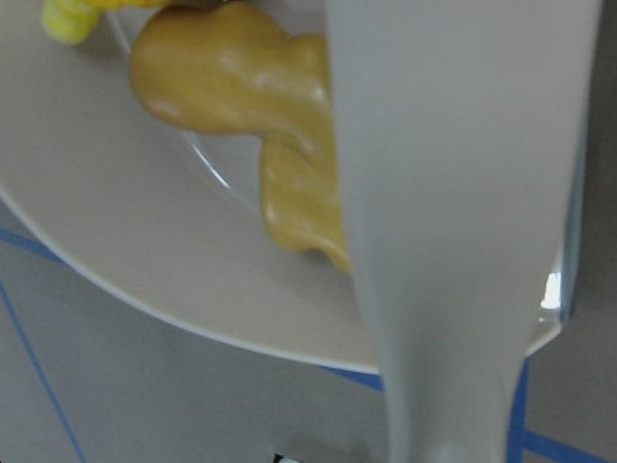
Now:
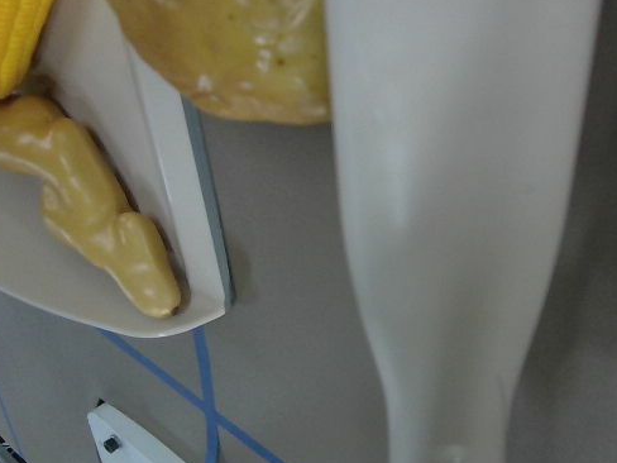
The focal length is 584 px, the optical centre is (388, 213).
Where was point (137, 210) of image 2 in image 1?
hidden
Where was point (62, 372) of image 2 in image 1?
[206, 430]
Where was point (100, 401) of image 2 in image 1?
[275, 458]
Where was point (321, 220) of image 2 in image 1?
out of view
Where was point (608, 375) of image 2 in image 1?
out of view
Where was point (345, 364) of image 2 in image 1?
out of view
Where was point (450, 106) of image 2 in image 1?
out of view
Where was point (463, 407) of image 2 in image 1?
out of view
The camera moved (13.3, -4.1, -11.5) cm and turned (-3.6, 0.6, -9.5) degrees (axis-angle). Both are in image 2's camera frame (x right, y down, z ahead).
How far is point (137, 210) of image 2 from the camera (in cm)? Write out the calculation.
Match in image 1: hidden, so can't triangulate
Depth by eye ≈ 27.7 cm
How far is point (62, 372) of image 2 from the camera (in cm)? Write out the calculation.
Match in image 1: (206, 430)
Lens distortion: small
Without the rotation = (206, 430) rotated by (3.6, -0.6, 9.5) degrees = (173, 357)
Parallax in x = 173 - 62 = 111 px
Pixels from centre = 173 - 388 = -215 px
Depth = (focal length × move right - pixels from centre × move ahead) / parallax = (584 × 13.3 - (-215) × (-11.5)) / 111 = (7767.2 - 2472.5) / 111 = 5294.7 / 111 = 47.7 cm
